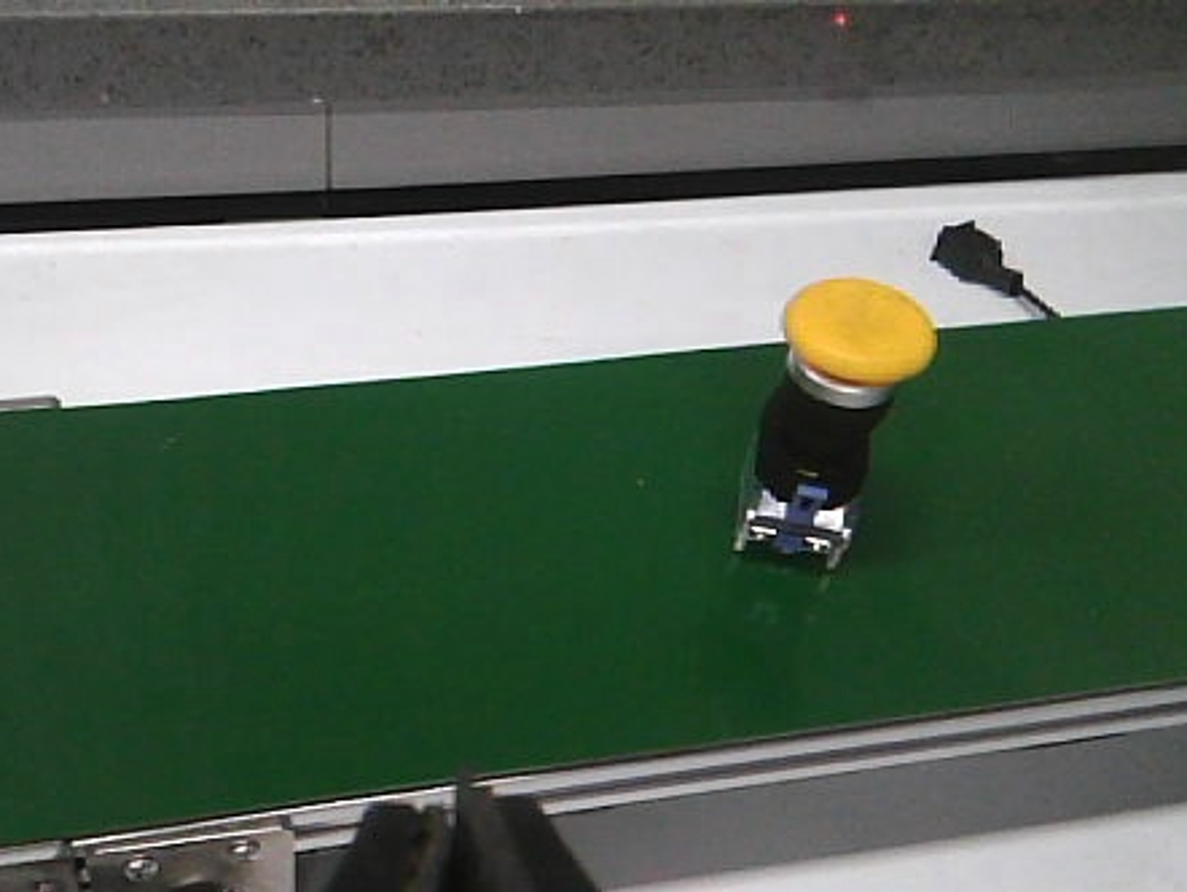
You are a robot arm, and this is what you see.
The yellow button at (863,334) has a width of 4 centimeters.
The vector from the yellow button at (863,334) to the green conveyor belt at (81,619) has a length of 21 centimeters.
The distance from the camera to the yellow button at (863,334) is 32 centimeters.
